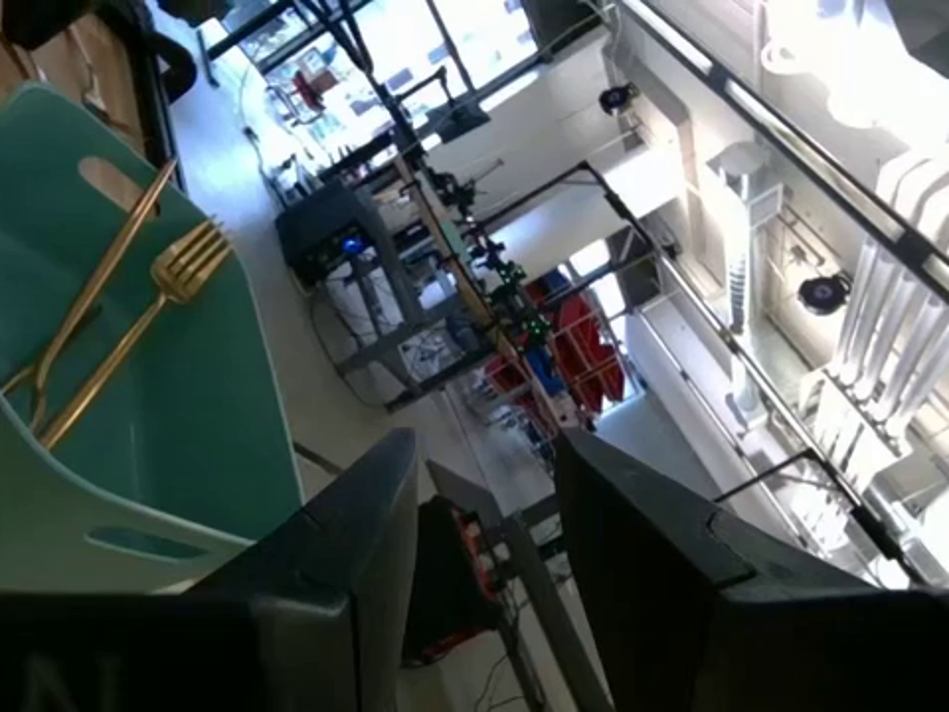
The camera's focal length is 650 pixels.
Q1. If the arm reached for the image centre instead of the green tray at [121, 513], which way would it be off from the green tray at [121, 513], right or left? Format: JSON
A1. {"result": "right"}

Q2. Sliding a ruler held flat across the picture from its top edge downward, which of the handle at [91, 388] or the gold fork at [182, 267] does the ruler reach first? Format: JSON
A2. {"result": "the gold fork"}

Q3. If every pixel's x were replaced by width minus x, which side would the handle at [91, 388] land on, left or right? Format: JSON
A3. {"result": "right"}

